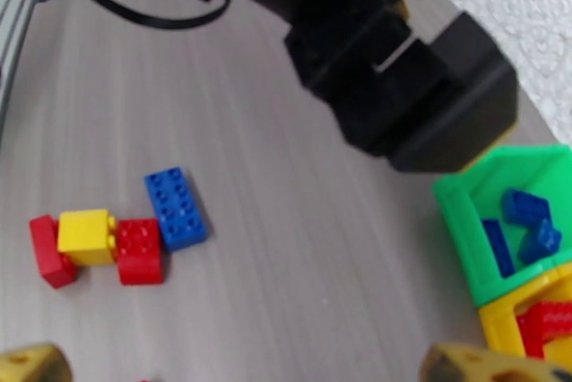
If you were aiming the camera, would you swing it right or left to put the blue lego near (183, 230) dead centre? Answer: Left
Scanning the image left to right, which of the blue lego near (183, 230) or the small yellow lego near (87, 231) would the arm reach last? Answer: The blue lego
